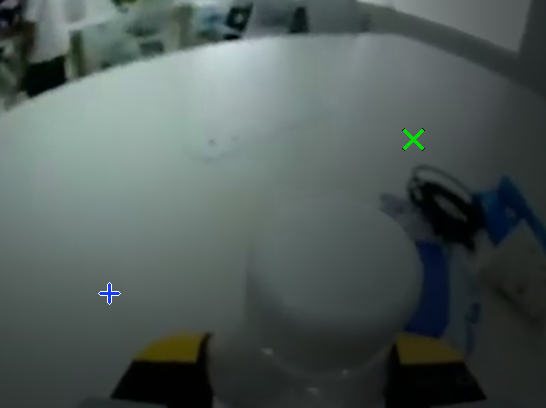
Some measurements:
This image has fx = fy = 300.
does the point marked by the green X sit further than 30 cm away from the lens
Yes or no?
yes
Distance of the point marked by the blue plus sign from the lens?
about 22.7 cm
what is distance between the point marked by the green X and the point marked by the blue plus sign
about 49.7 cm
